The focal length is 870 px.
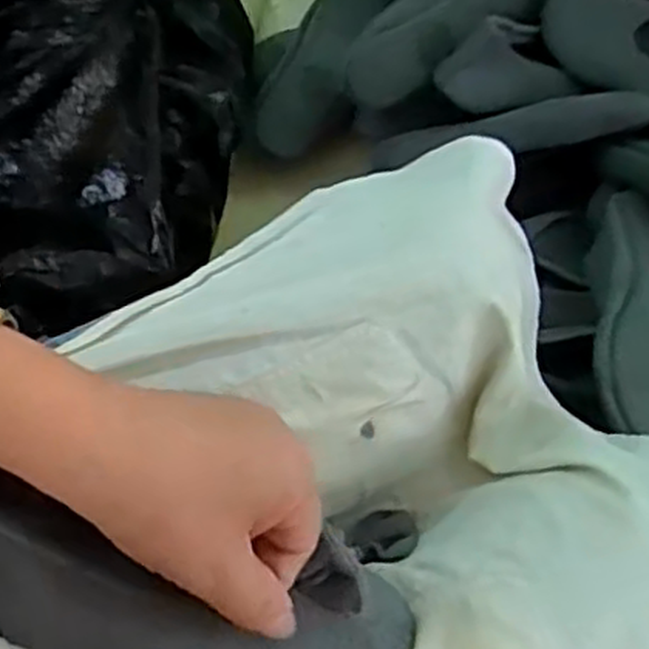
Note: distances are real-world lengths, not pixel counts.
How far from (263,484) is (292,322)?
12.4cm

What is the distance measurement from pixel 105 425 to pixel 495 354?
0.23 metres

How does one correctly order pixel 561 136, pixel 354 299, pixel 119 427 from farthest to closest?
pixel 561 136
pixel 354 299
pixel 119 427

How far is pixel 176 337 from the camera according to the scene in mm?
422

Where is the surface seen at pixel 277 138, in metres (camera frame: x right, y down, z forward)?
(-0.049, -0.187, 0.900)

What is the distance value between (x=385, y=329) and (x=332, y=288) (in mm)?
32

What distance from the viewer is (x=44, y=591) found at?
0.32 m

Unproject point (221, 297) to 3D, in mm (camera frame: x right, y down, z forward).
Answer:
(-51, -13, 434)

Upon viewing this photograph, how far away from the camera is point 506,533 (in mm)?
414

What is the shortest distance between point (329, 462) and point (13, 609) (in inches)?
6.80

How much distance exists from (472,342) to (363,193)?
0.327ft

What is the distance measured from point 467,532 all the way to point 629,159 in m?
0.43

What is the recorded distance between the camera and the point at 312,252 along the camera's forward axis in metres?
0.44

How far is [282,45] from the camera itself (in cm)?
95.3

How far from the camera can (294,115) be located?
90.1cm

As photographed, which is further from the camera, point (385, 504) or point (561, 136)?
point (561, 136)

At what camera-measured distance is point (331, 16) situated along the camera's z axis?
91.1 cm

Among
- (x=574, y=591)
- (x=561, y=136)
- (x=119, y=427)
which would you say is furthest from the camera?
(x=561, y=136)

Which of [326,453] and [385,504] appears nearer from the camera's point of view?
[326,453]

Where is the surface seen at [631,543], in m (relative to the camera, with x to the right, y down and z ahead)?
(0.135, 0.097, 0.388)

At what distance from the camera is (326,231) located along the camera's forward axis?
44.9 centimetres

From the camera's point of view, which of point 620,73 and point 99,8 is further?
point 620,73

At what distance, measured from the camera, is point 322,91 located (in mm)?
903
